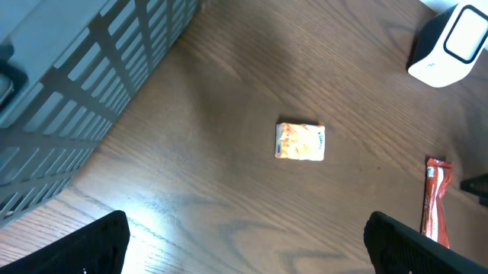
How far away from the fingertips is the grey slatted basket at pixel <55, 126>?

I'd put it at 0.161 m.

